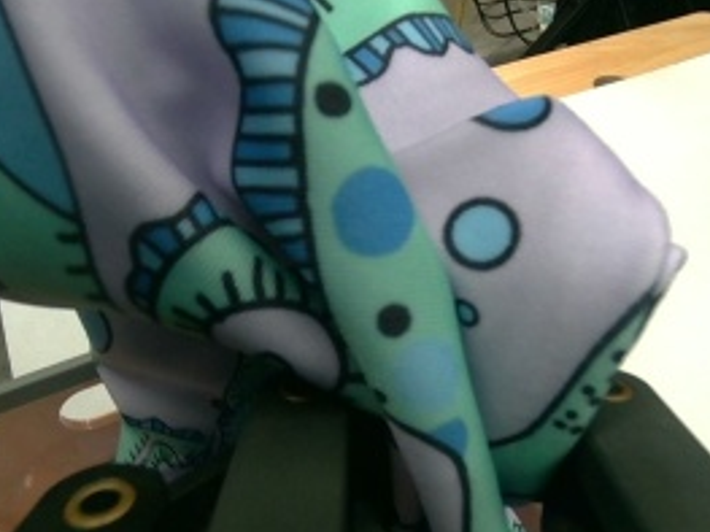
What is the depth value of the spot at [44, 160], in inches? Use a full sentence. From the viewpoint of this photo, the spot at [44, 160] is 2.4 inches away.
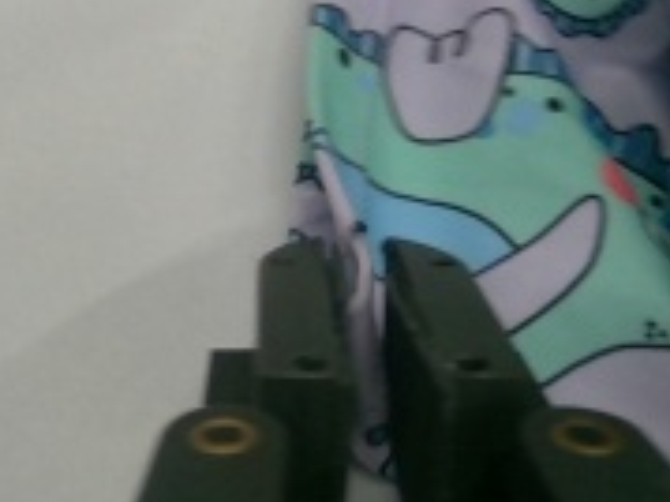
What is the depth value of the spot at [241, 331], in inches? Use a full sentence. From the viewpoint of this photo, the spot at [241, 331] is 4.5 inches away.
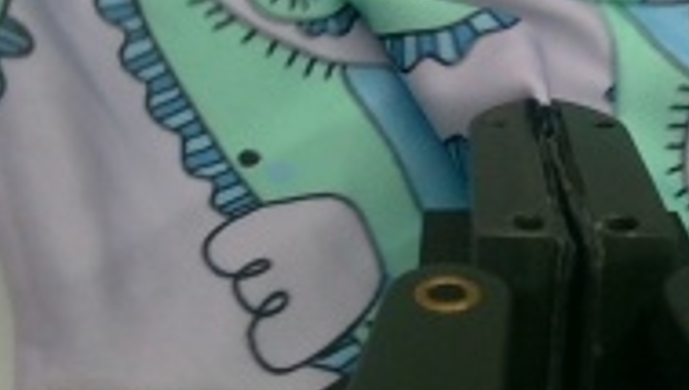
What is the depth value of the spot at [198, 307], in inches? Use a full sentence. From the viewpoint of this photo, the spot at [198, 307] is 3.6 inches away.
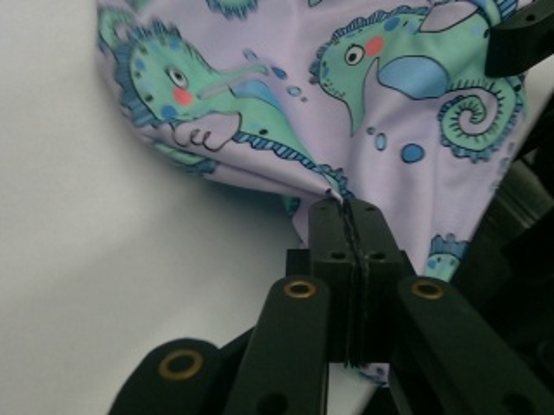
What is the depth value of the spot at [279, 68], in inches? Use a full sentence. From the viewpoint of this photo, the spot at [279, 68] is 7.0 inches away.
